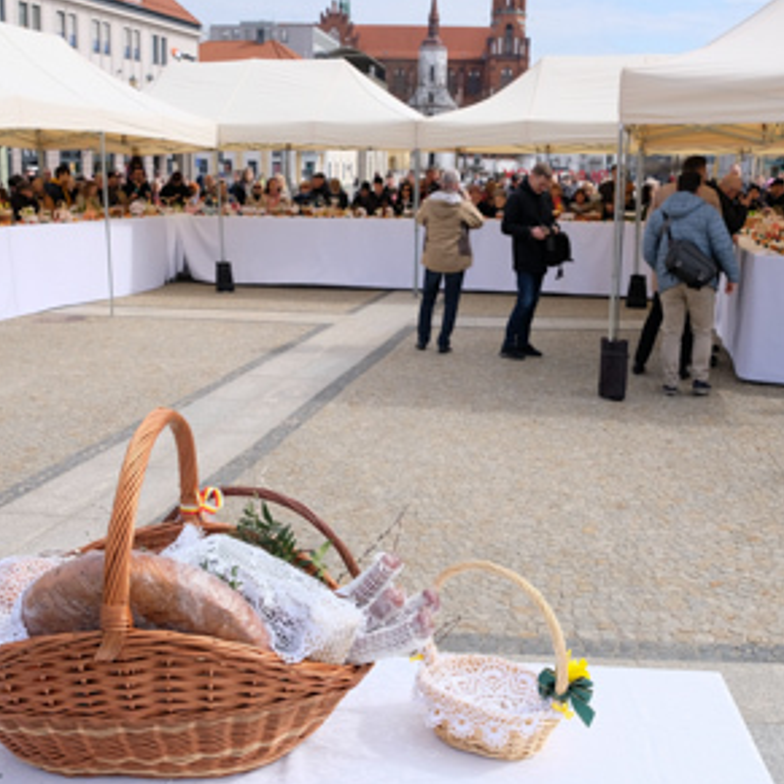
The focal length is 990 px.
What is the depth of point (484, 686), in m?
1.777
